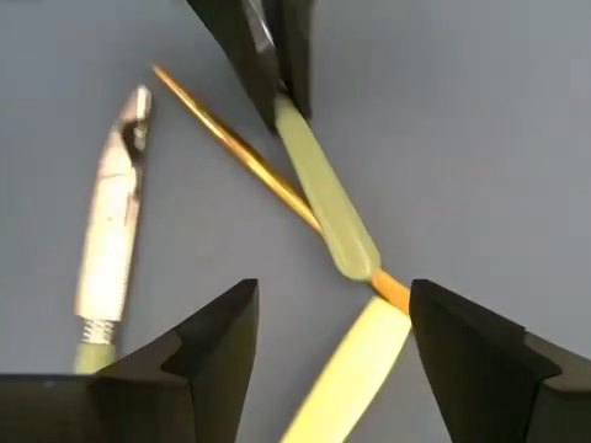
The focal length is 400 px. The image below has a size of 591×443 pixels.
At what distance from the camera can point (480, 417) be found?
7.3 centimetres

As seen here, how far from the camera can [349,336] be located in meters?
0.153

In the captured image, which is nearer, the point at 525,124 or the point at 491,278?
the point at 491,278

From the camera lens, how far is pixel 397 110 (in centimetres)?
20.4

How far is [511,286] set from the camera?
6.64 inches

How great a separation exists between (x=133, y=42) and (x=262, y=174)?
0.114 meters

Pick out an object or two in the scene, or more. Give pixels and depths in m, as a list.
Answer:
- thin orange-brown utensil (233, 142): 0.188 m
- pale yellow handle (345, 374): 0.145 m

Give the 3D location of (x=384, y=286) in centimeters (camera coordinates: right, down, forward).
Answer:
(3.7, 2.7, 16.4)

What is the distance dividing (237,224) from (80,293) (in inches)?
2.76

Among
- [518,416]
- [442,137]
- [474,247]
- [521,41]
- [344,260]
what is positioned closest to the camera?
[518,416]

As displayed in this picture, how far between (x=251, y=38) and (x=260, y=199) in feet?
0.222

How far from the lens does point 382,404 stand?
15.0 centimetres

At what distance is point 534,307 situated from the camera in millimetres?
165

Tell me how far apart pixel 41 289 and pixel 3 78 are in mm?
123

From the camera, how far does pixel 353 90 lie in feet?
0.686

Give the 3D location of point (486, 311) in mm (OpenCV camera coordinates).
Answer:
(41, 19, 84)

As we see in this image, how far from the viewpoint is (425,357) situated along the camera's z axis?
95 millimetres

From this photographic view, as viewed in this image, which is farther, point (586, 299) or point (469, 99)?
point (469, 99)
